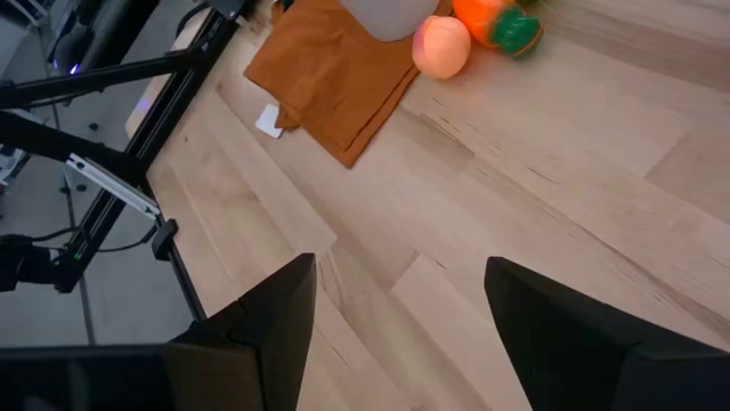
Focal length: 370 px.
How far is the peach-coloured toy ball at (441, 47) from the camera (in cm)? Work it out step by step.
Physical size ≈ 4.8 cm
Edges: (413, 47), (470, 47)
Apparent size = 470 - 413 = 57 px
Depth = focal length * physical size / apparent size = 370 * 4.8 / 57 = 31.2 cm
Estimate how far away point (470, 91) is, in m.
0.324
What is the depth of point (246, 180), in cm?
47.2
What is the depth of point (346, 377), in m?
0.324
